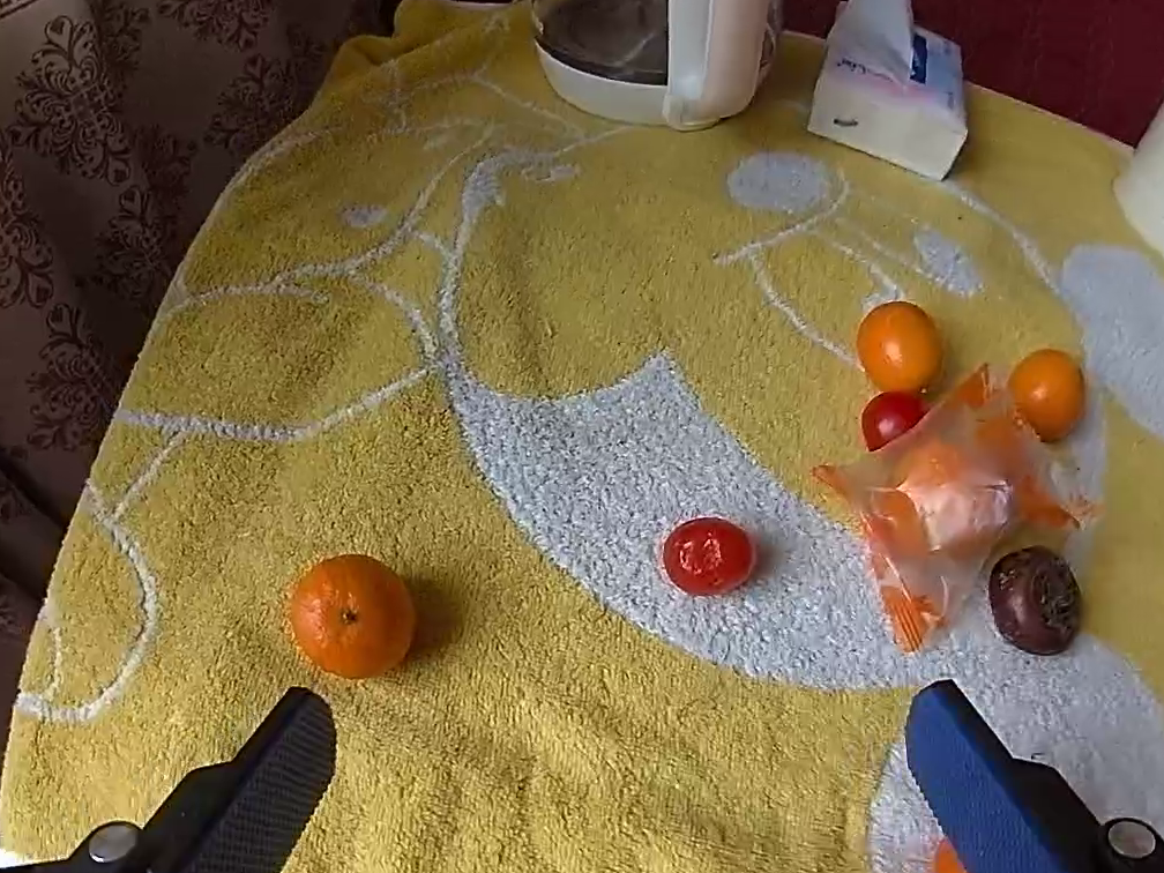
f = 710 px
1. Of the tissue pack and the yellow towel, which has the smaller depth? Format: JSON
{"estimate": "yellow towel"}
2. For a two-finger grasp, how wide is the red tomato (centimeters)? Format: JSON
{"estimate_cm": 3.3}
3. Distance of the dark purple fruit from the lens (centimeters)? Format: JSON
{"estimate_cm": 22.5}
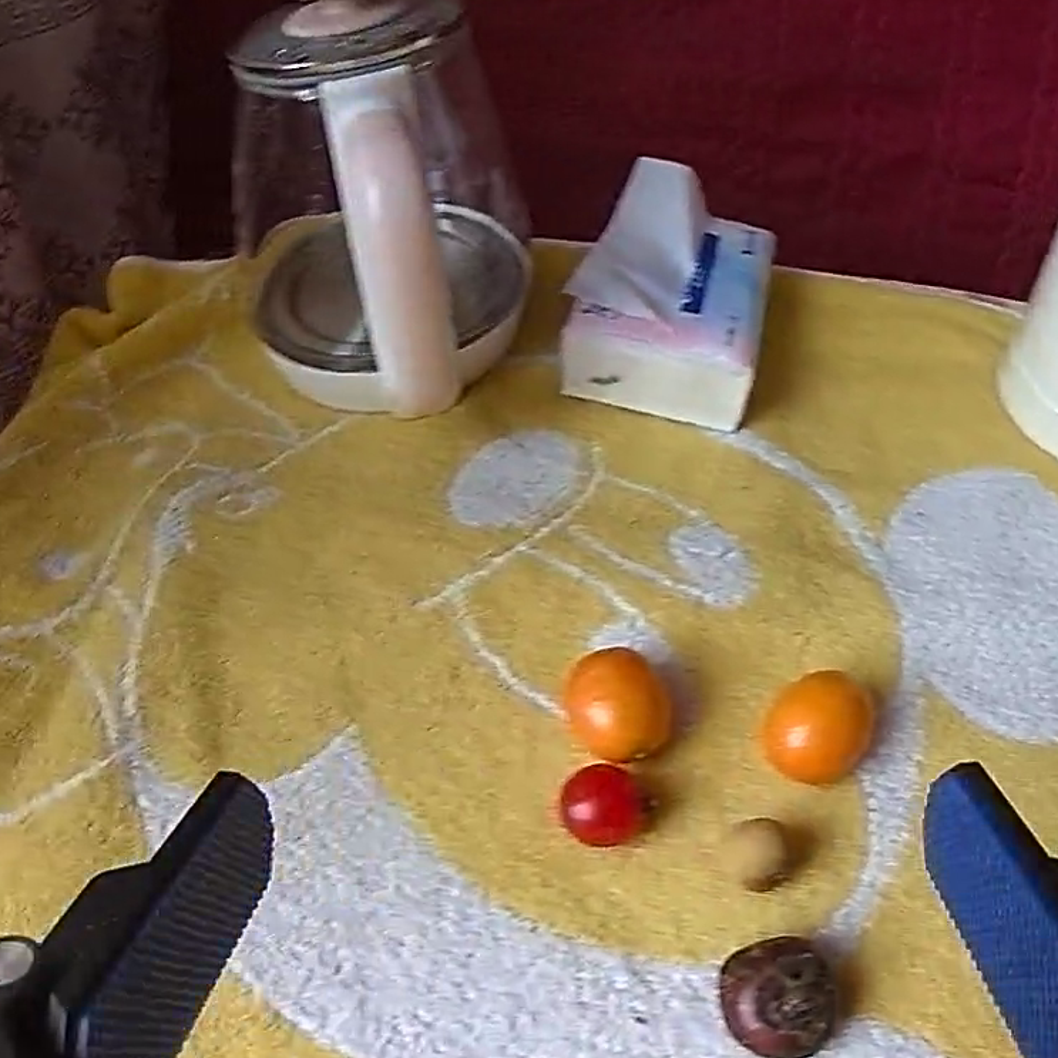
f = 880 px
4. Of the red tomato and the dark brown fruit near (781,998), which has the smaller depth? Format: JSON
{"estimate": "dark brown fruit"}
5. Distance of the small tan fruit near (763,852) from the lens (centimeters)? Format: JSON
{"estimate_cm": 27.3}
